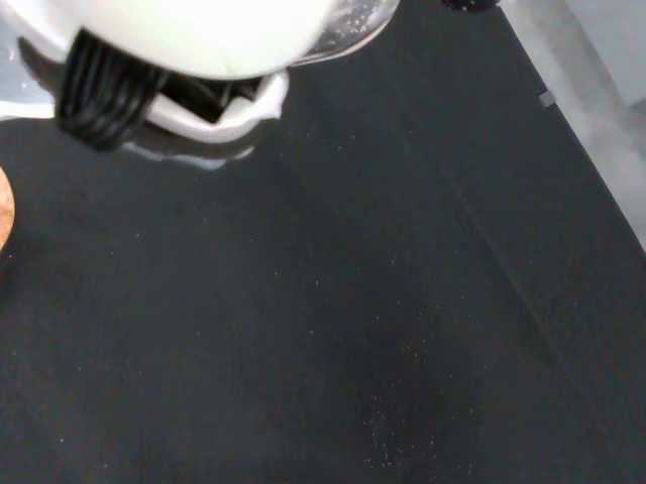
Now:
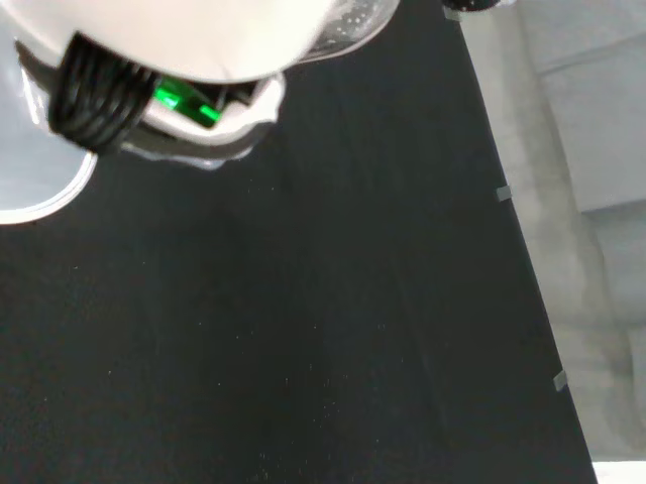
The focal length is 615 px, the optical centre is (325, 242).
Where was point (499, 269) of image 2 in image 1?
[562, 176]
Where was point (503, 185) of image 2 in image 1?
[544, 91]
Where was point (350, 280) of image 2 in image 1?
[415, 208]
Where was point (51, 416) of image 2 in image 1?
[150, 386]
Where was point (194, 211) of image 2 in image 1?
[239, 160]
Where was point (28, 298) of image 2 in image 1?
[96, 270]
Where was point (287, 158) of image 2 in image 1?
[319, 95]
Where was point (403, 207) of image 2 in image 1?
[449, 127]
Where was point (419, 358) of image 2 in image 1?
[506, 277]
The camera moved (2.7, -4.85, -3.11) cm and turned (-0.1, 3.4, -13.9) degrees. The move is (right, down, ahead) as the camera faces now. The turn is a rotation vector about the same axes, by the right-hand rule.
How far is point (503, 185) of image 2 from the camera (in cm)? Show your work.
Same point in image 1: (544, 91)
Lens distortion: small
Corrected for the turn = (544, 91) rotated by (0.1, -3.4, 13.9) degrees = (533, 145)
Parallax in y = 145 - 185 = -40 px
Pixels from centre = 145 - 242 = -97 px
Depth = (focal length * move down - pixels from centre * move ahead) / parallax = (615 * (-4.85) - (-97) * (-3.11)) / (-40) = (-2982.75 - 301.67) / (-40) = -3284.42 / (-40) = 82.1 cm
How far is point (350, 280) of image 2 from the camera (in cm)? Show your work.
Same point in image 1: (415, 208)
Lens distortion: small
Corrected for the turn = (415, 208) rotated by (0.1, -3.4, 13.9) degrees = (384, 225)
Parallax in y = 225 - 280 = -55 px
Pixels from centre = 225 - 242 = -17 px
Depth = (focal length * move down - pixels from centre * move ahead) / parallax = (615 * (-4.85) - (-17) * (-3.11)) / (-55) = (-2982.75 - 52.87) / (-55) = -3035.62 / (-55) = 55.2 cm
